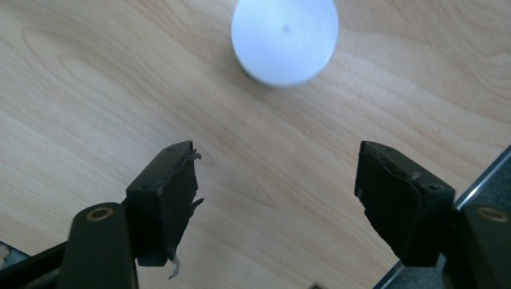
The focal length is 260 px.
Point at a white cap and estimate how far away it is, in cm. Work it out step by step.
Location: (285, 30)
Edge pixels: (233, 43), (335, 43)
Size in the image = 335 - 233 = 102 px
True size ≈ 3.8 cm
Depth = focal length · true size / size in the image = 260 · 3.8 / 102 = 9.7 cm
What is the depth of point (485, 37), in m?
0.150
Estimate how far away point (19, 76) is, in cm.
14.5
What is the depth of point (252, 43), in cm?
9.6
